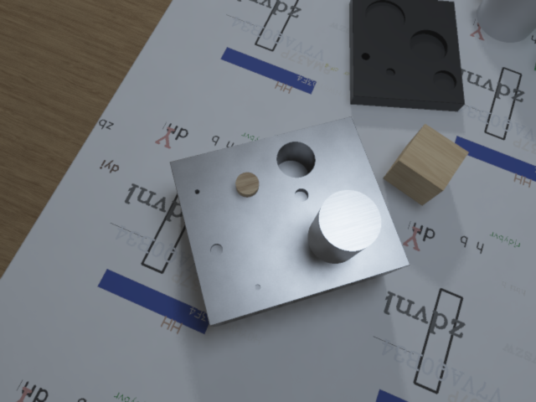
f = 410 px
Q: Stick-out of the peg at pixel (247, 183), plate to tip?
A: 0.9cm
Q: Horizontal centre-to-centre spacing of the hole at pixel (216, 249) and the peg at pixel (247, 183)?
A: 6.2cm
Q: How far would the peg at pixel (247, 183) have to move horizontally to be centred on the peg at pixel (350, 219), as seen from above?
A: 8.7cm
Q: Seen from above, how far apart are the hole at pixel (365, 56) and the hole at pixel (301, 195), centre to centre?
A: 20.5cm
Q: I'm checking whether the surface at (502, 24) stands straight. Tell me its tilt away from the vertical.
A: 0 deg
